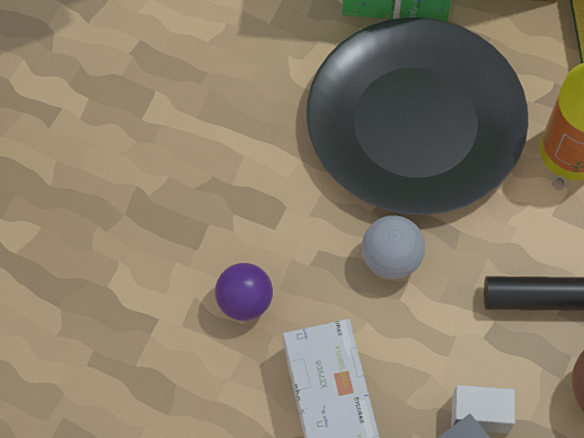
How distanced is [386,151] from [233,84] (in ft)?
0.450

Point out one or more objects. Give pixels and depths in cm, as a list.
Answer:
- plate (417, 116): 97.1 cm
- block (484, 407): 85.3 cm

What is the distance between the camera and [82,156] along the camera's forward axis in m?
0.967

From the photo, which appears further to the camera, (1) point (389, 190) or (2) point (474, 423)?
(1) point (389, 190)

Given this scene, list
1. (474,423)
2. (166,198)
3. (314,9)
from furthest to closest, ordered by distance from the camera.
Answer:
(314,9) > (166,198) > (474,423)

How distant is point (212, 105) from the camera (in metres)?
0.983

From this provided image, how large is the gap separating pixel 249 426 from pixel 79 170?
0.246 metres

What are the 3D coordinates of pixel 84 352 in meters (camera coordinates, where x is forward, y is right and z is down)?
(0.905, -0.154, 0.099)

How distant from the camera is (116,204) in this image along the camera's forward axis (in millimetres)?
951

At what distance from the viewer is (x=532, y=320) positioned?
0.909m

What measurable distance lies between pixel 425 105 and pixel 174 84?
20.3 centimetres

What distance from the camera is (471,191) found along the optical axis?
93.2 centimetres

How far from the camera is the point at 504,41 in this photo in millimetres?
1001

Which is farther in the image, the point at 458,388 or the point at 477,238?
the point at 477,238

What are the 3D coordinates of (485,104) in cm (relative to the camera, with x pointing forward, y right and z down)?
(97.0, 15.4, -9.1)

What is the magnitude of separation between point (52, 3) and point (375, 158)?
30.4cm

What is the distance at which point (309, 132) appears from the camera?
3.119 feet

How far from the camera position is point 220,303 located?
88.8cm
